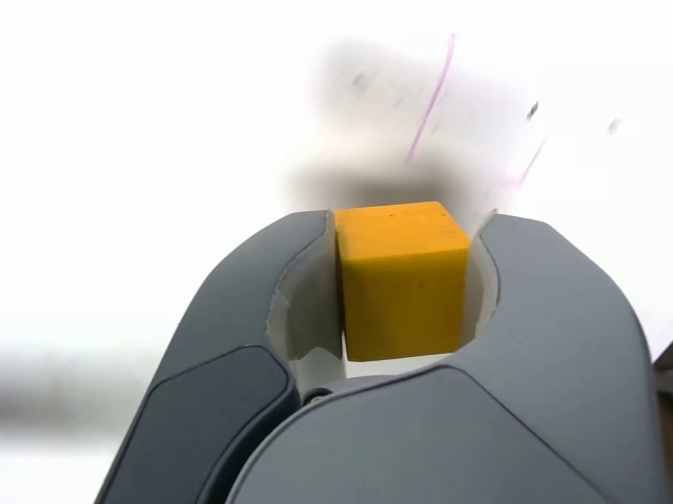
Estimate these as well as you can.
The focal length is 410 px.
**Question:** How far back from the lens is the yellow cube @ (404, 279)? Measure in meters.
**Answer:** 0.110 m

**Question:** Which is the more distant of the spot at pixel (538, 61) and the spot at pixel (264, 208)?
**Answer:** the spot at pixel (264, 208)

**Question:** The spot at pixel (99, 46) and the spot at pixel (587, 219): which of them is farther from the lens?
**Answer:** the spot at pixel (587, 219)

